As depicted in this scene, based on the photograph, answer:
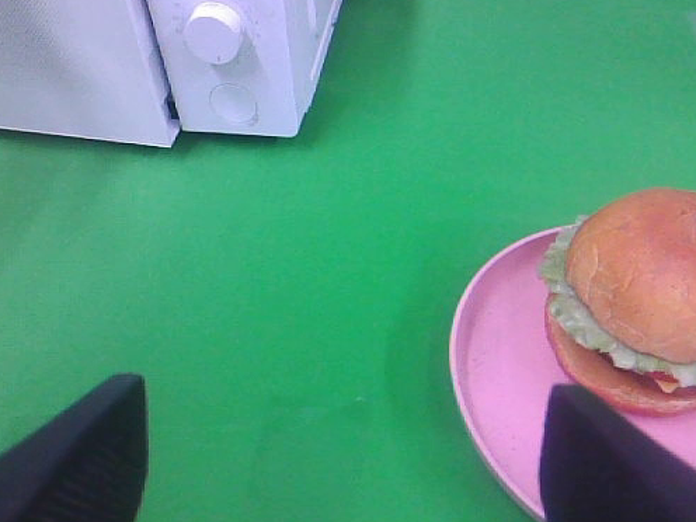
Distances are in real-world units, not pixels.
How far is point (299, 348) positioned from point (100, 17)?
256 mm

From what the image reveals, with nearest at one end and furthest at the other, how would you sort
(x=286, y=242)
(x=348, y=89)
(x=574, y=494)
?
1. (x=574, y=494)
2. (x=286, y=242)
3. (x=348, y=89)

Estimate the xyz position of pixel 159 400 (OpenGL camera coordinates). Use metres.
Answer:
(-0.110, -0.081, -0.414)

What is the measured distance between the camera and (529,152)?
515 millimetres

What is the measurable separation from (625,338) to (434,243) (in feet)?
0.58

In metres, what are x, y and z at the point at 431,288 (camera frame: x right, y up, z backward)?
(0.053, -0.017, -0.445)

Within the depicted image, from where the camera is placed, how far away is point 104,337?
1.468ft

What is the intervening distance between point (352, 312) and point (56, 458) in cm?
35.0

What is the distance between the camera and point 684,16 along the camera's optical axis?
1.974 feet

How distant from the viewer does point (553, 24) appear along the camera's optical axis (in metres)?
0.61

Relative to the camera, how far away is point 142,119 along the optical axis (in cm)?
53.0

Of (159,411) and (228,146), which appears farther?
(228,146)

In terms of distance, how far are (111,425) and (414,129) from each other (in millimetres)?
466

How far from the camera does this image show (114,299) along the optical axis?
18.35 inches

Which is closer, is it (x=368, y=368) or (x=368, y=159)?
(x=368, y=368)

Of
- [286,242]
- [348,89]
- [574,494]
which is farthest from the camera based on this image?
[348,89]

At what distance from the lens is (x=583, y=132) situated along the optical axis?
523mm

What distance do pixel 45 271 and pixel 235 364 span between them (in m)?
0.16

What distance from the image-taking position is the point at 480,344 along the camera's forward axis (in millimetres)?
376

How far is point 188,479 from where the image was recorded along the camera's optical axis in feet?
1.26

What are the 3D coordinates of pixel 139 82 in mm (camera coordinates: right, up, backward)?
(-149, 128, -503)

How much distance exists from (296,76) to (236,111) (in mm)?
54
